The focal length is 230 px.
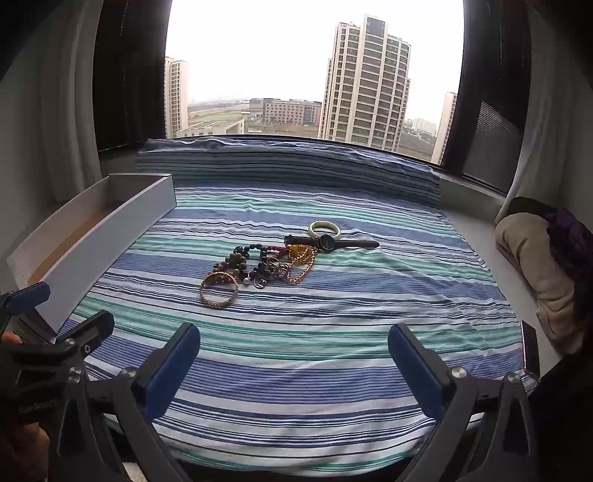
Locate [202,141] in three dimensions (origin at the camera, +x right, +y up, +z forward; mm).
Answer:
(-320, 399, 682)

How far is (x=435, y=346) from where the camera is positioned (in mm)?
306

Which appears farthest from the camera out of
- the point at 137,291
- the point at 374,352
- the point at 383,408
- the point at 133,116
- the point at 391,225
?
the point at 133,116

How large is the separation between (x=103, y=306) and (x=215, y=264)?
0.239m

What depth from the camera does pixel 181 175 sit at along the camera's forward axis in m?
0.703

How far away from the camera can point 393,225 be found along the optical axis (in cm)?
58.8

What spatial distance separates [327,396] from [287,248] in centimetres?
28.8

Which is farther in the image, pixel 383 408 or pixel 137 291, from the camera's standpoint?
pixel 137 291

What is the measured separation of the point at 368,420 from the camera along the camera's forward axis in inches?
8.59

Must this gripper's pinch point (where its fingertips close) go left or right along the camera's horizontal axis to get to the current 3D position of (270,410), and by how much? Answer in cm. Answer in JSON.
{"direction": "left", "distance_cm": 3.0}

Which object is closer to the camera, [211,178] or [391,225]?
[391,225]

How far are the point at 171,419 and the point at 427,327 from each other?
41.6 centimetres

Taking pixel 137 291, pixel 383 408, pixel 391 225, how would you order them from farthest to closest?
pixel 391 225
pixel 137 291
pixel 383 408

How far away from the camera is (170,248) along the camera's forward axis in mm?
438

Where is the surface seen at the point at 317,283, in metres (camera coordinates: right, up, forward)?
(0.041, -0.049, 0.403)

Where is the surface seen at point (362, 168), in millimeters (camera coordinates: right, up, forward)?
(231, 297, 709)

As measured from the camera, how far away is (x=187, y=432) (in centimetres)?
18.9

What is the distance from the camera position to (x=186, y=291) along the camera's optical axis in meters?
0.360

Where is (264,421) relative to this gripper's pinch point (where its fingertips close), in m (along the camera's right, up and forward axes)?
(-0.036, -0.160, 0.088)

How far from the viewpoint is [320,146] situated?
0.712 m

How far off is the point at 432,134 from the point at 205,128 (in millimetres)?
963

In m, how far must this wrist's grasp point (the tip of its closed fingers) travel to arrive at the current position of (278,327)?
0.211

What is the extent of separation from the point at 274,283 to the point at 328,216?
0.903 ft

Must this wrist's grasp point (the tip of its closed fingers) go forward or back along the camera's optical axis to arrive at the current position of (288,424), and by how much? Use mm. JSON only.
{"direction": "forward", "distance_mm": 86}

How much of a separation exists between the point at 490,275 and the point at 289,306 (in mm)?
567

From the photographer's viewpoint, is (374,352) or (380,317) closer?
(374,352)

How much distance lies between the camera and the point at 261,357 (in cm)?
28.6
